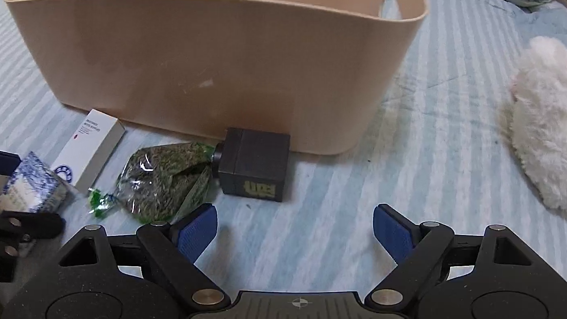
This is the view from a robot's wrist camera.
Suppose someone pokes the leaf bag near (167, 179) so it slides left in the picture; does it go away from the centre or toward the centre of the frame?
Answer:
away from the centre
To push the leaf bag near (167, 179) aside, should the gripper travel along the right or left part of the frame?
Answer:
left
